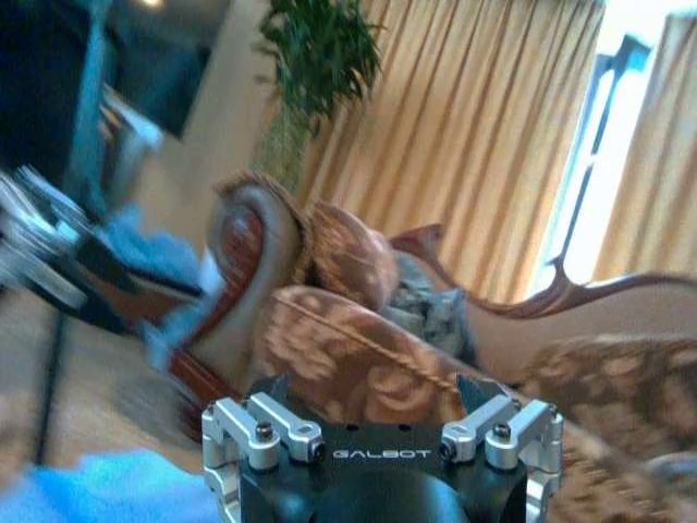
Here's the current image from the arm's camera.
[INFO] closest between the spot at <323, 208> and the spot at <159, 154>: The spot at <323, 208>.
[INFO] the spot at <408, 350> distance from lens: 0.80 m.
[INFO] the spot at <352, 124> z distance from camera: 2.74 m.
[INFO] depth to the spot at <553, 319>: 1.52 m.
